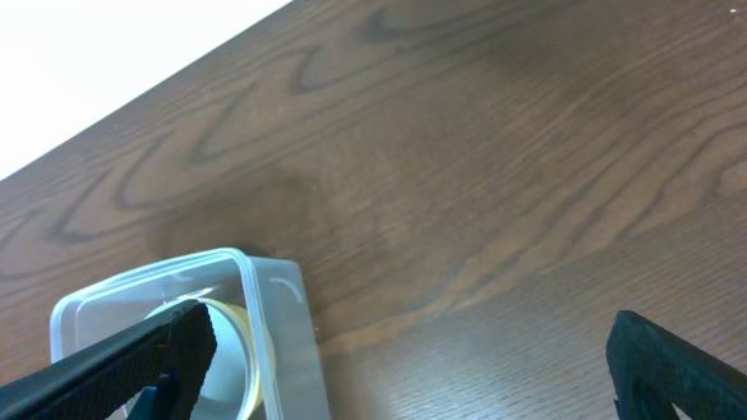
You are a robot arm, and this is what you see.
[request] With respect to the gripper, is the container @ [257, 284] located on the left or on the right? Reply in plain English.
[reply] For alignment with the container @ [257, 284], the direction of travel is left.
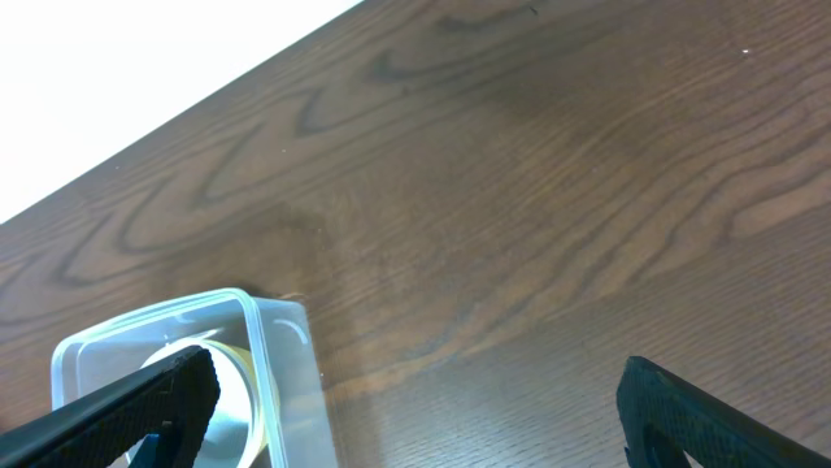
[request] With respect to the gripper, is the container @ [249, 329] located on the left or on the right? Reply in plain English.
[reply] For alignment with the container @ [249, 329], the direction of travel is left.
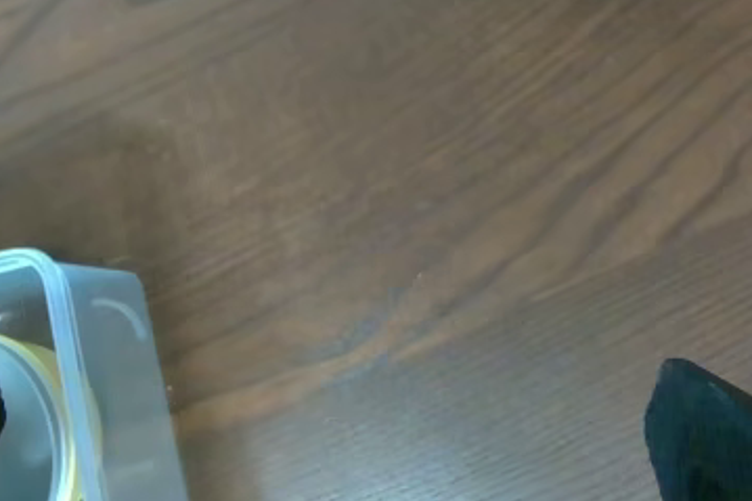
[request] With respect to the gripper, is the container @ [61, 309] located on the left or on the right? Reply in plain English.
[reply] For alignment with the container @ [61, 309], the direction of travel is left.
